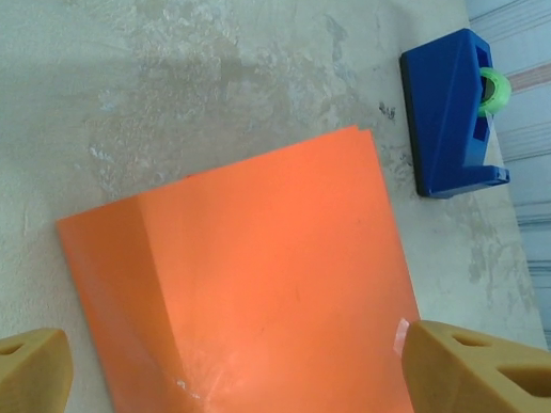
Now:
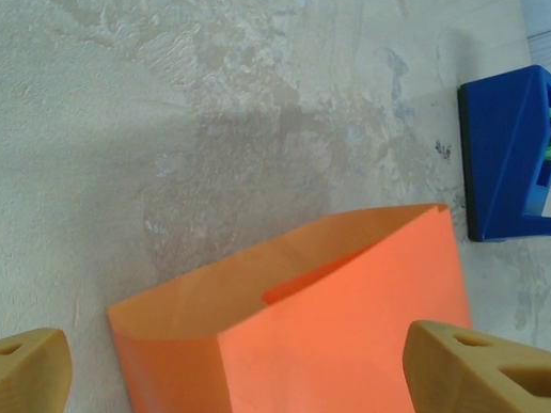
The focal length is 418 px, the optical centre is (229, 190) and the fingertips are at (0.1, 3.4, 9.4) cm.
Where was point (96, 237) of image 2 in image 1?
[43, 158]
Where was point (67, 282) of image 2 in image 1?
[16, 195]
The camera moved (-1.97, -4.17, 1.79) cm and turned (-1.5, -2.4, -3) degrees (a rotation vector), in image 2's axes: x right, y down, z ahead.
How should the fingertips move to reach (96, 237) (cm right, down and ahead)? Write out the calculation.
Same point in image 1: (43, 158)
Lens distortion: small
With the camera's turn undone = (43, 158) rotated by (1.5, 2.4, 3) degrees = (65, 139)
Parallax in y = 139 - 237 = -98 px
Pixels from centre = 139 - 190 = -51 px
Depth = (focal length * move down - pixels from centre * move ahead) / parallax = (418 * (-4.17) - (-51) * 1.79) / (-98) = (-1743.06 - (-91.29)) / (-98) = -1651.77 / (-98) = 16.9 cm
Right of the camera = (x - centre x) * depth / focal length = (96 - 229) * 16.9 / 418 = -5.4 cm
Down from the camera = (y - centre y) * depth / focal length = (237 - 190) * 16.9 / 418 = 1.9 cm
Offset = (right, down, depth) - fingertips = (-5.4, 1.9, 16.9) - (0.1, 3.4, 9.4) = (-5.5, -1.5, 7.5) cm
Would closing now pinch that exact spot? no
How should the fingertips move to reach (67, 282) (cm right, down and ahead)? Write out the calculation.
Same point in image 1: (16, 195)
Lens distortion: small
With the camera's turn undone = (16, 195) rotated by (1.5, 2.4, 3) degrees = (38, 174)
Parallax in y = 174 - 282 = -108 px
Pixels from centre = 174 - 190 = -16 px
Depth = (focal length * move down - pixels from centre * move ahead) / parallax = (418 * (-4.17) - (-16) * 1.79) / (-108) = (-1743.06 - (-28.64)) / (-108) = -1714.42 / (-108) = 15.9 cm
Right of the camera = (x - centre x) * depth / focal length = (67 - 229) * 15.9 / 418 = -6.2 cm
Down from the camera = (y - centre y) * depth / focal length = (282 - 190) * 15.9 / 418 = 3.5 cm
Offset = (right, down, depth) - fingertips = (-6.2, 3.5, 15.9) - (0.1, 3.4, 9.4) = (-6.3, 0.1, 6.5) cm
Would closing now pinch that exact spot? no
